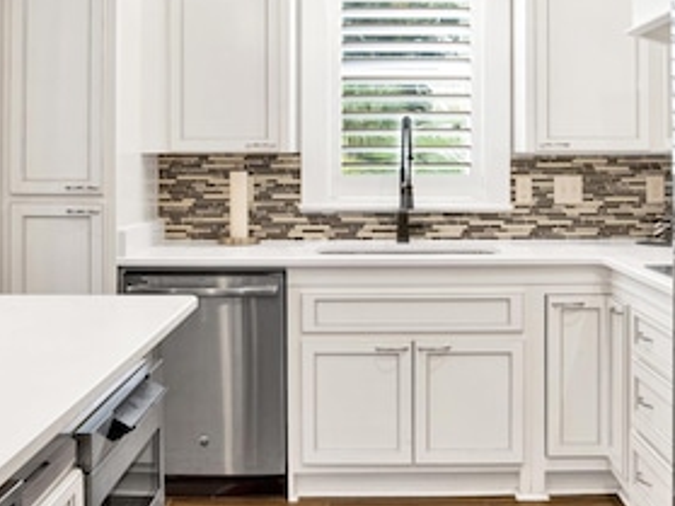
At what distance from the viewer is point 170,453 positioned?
3.55m

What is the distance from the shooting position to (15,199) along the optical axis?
3.49m

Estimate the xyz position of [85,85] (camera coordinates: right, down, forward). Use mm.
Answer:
(-961, -643, 3432)

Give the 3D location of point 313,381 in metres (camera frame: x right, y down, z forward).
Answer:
(-0.09, 0.48, 3.49)

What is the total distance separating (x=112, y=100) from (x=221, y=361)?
1081 millimetres

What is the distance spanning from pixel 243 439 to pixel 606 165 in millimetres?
1973

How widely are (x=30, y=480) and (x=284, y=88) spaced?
103 inches

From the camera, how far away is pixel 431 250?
12.9 ft

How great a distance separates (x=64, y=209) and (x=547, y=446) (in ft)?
6.72

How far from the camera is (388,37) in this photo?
156 inches

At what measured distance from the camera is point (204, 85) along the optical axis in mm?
3801

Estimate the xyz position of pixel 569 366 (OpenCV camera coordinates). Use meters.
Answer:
(0.88, 0.43, 3.44)

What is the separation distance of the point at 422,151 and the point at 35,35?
1693 mm

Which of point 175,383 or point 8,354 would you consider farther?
point 175,383

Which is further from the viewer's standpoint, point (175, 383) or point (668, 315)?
point (175, 383)

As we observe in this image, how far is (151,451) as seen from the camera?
80.6 inches

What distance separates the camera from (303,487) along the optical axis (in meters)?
3.57

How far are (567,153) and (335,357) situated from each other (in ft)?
4.31

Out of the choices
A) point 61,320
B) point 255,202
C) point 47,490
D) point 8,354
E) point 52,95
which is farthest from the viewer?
point 255,202

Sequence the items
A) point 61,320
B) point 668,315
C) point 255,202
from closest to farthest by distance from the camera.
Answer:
1. point 61,320
2. point 668,315
3. point 255,202

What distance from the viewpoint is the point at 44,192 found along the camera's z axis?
11.4ft

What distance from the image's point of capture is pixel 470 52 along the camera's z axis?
3945 millimetres
